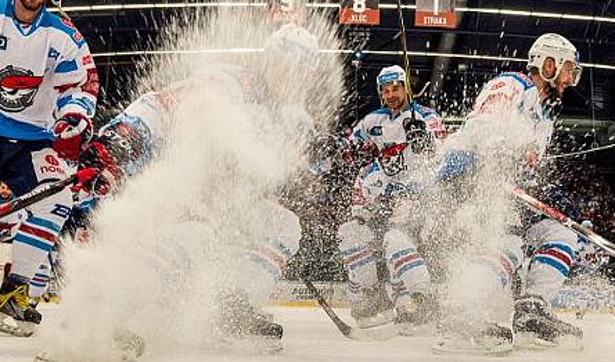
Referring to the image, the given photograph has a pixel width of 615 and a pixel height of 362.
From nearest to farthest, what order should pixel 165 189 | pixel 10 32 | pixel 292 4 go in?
1. pixel 165 189
2. pixel 10 32
3. pixel 292 4

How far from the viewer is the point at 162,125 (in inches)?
99.1

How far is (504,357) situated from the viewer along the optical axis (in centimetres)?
279

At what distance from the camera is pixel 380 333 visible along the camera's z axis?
3.92 m

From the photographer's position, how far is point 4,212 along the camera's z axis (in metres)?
2.52

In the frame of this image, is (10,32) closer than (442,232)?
Yes

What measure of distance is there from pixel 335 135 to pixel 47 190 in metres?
2.93

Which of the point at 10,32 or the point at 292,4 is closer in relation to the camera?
the point at 10,32

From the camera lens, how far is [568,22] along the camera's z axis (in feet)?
50.0

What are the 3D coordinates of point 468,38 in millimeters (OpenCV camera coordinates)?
(3861, -3391, 16265)

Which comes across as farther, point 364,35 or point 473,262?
point 364,35

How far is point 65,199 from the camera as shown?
3.50 m

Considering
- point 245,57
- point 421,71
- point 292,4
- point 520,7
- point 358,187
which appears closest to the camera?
point 245,57

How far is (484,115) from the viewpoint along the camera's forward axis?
10.8 ft

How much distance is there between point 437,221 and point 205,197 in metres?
2.09

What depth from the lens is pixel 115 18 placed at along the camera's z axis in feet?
49.4

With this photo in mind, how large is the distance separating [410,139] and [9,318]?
2.89 m

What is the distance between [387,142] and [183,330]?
281 centimetres

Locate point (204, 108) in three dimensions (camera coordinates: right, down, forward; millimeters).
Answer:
(-376, -263, 2569)

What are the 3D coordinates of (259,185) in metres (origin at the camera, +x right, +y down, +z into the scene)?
(-0.19, 0.02, 2.73)

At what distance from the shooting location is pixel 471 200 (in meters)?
3.61

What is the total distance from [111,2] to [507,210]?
12.7 meters

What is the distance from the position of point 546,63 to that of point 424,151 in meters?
1.46
